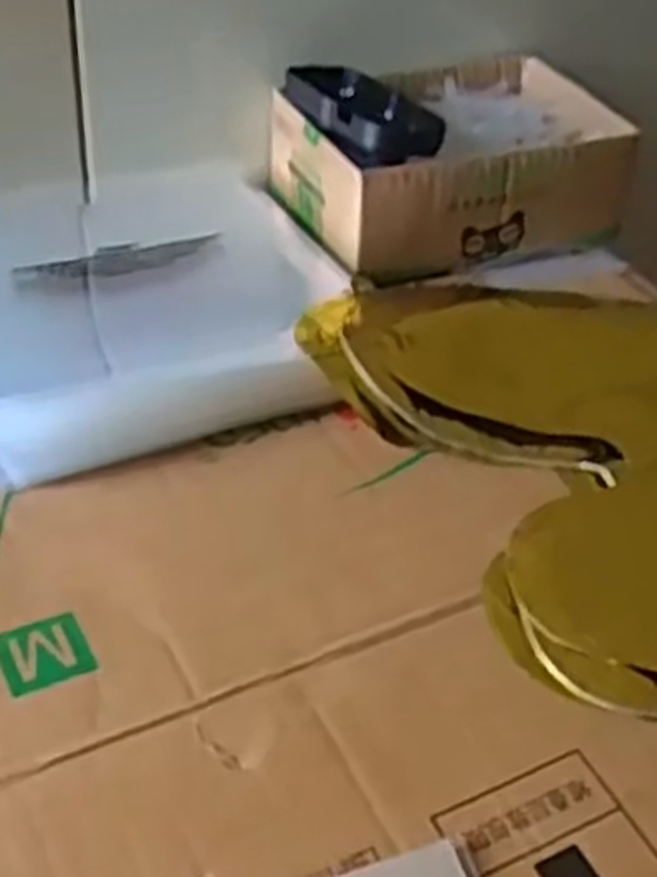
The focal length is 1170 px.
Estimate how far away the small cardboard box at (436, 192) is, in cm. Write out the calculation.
Edges: (274, 195), (640, 135)
Real span ≈ 22.6 cm
Span in pixels = sqrt((640 - 274)^2 + (195 - 135)^2) = 371 px
Depth = focal length * real span / span in pixels = 1170 * 22.6 / 371 = 71.3 cm
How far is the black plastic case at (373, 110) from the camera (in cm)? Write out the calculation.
Edges: (287, 68), (429, 158)
Real span ≈ 9.4 cm
Span in pixels = sqrt((429 - 287)^2 + (158 - 68)^2) = 168 px
Depth = focal length * real span / span in pixels = 1170 * 9.4 / 168 = 65.5 cm
